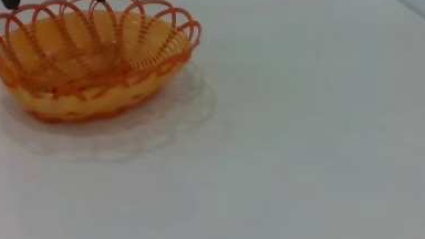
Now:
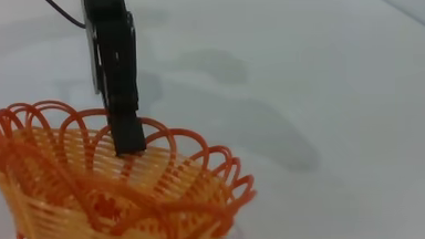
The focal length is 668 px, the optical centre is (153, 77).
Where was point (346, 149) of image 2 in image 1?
[337, 118]
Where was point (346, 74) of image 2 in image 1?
[339, 50]
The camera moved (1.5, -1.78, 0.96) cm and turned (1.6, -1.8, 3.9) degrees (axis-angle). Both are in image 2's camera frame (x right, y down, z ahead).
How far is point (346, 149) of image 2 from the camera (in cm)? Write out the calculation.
Same point in image 1: (337, 118)
Lens distortion: small
Without the rotation = (337, 118) rotated by (-1.6, 1.8, -3.9) degrees = (363, 124)
Disparity in y = 124 - 149 = -25 px
Pixels from centre = 124 - 77 = 47 px
Depth = (focal length * move down - pixels from centre * move ahead) / disparity = (668 * (-1.78) - 47 * 0.96) / (-25) = (-1189.04 - 45.12) / (-25) = -1234.16 / (-25) = 49.4 cm
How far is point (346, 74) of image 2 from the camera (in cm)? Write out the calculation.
Same point in image 1: (339, 50)
Lens distortion: small
Without the rotation = (339, 50) rotated by (-1.6, 1.8, -3.9) degrees = (360, 55)
Disparity in y = 55 - 74 = -19 px
Pixels from centre = 55 - 77 = -22 px
Depth = (focal length * move down - pixels from centre * move ahead) / disparity = (668 * (-1.78) - (-22) * 0.96) / (-19) = (-1189.04 - (-21.12)) / (-19) = -1167.92 / (-19) = 61.5 cm
